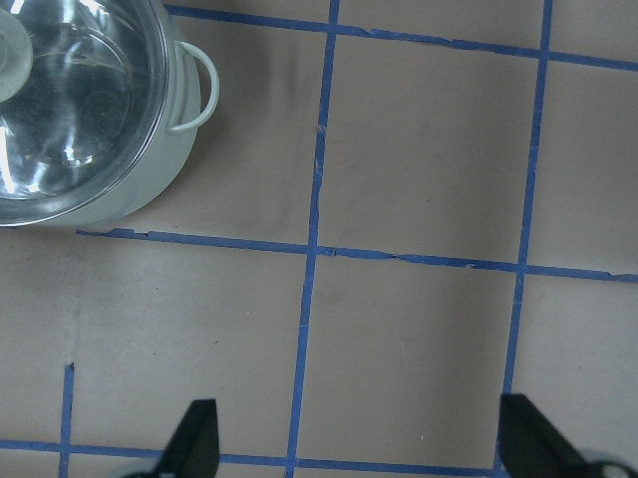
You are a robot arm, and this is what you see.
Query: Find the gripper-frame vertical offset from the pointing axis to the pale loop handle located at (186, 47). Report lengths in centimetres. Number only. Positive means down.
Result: -18.8
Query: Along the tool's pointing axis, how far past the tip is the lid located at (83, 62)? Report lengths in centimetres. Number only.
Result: 24.9
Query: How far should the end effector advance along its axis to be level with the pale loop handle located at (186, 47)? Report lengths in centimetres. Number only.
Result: 22.4
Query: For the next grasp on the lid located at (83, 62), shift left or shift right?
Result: left
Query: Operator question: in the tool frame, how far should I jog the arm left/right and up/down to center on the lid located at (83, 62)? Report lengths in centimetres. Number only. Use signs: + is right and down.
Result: -21.6, -18.4
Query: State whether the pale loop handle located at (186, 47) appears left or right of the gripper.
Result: left
